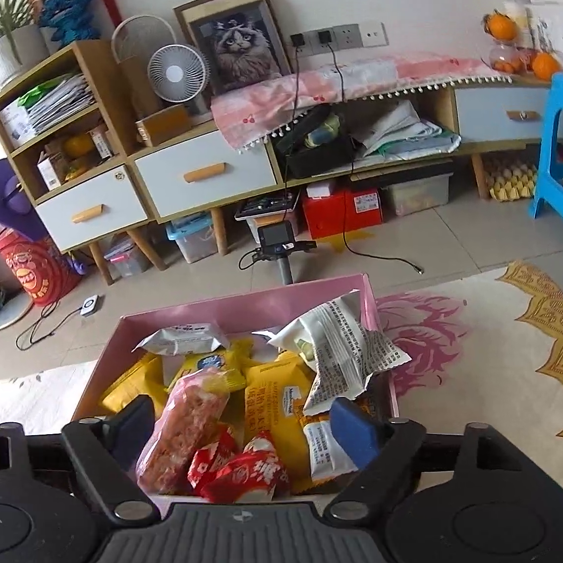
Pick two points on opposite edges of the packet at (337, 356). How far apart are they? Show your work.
Real size ≈ 6.2 cm
Edges: (307, 311), (361, 392)
Size in the image = √((361 - 307)² + (392 - 311)²) = 97 px
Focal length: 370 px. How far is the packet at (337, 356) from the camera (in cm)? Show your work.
Depth = focal length × real size / size in the image = 370 × 6.2 / 97 = 23.6 cm
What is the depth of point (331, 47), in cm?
90.8
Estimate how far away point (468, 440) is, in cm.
7.6
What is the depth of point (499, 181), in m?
0.94
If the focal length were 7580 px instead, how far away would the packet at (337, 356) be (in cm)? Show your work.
Depth = focal length × real size / size in the image = 7580 × 6.2 / 97 = 484.5 cm
